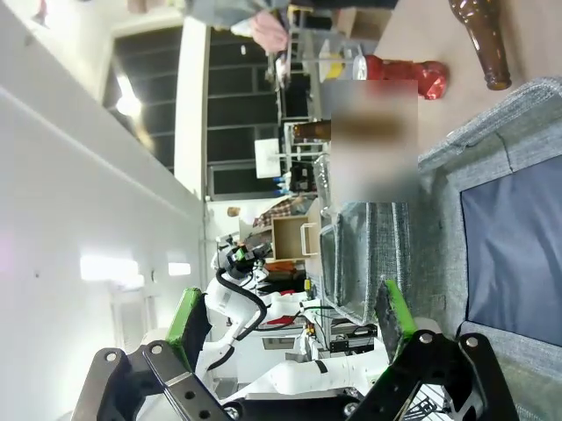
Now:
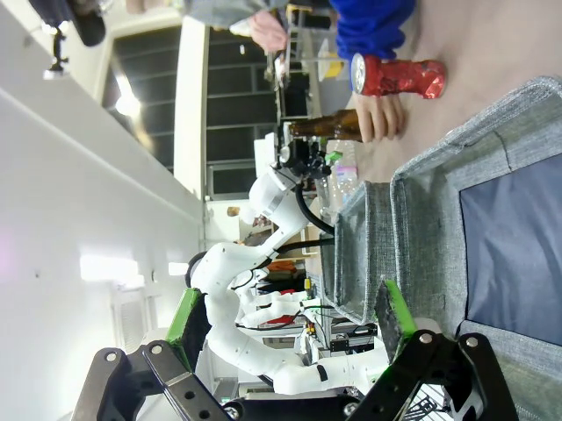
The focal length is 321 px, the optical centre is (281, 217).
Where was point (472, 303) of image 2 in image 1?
[473, 303]
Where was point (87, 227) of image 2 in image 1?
[87, 227]
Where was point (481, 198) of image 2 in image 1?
[482, 199]
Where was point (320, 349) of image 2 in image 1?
[319, 350]
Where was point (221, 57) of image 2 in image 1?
[222, 57]
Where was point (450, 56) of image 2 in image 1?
[452, 58]
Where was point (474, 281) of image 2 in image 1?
[475, 282]
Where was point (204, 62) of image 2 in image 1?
[205, 62]
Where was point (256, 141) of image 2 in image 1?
[257, 142]
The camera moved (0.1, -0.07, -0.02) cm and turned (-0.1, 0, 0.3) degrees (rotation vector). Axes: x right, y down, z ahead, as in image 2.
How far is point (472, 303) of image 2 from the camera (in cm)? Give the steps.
Same point in image 1: (473, 303)
Lens distortion: too large to triangulate
Depth ≈ 32.5 cm
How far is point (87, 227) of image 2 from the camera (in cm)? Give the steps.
Same point in image 1: (87, 227)
Lens distortion: too large to triangulate
Depth ≈ 236.0 cm
